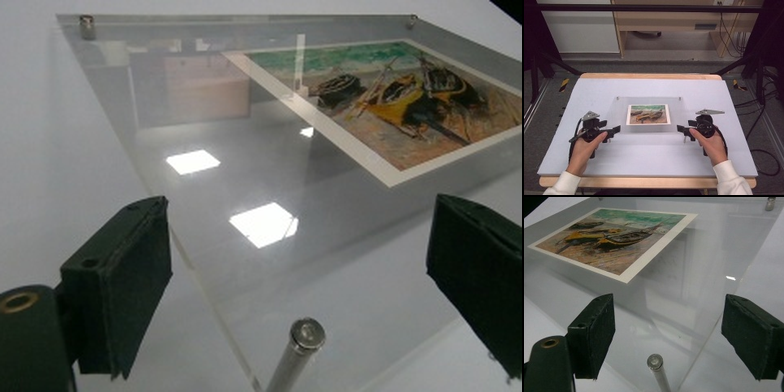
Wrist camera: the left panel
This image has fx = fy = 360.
> i need the depth for the small metal corner post at [299, 346]
Round it. Write numbers in words.
Three inches
> How far is it from the surface at [125, 196] over to the surface at [157, 219]? Round it. Write numbers in words.
Three inches
> Depth of the surface at [287, 149] from the viewer? Round it. Write numbers in words.
Eight inches
> Say the depth of the surface at [144, 278]. Round it. Write numbers in words.
Three inches
> What's the z-distance of the surface at [312, 219] from the camera? Round it. Write numbers in words.
Seven inches
> Quick one: depth of the surface at [125, 196]? Round it. Write numbers in words.
Six inches
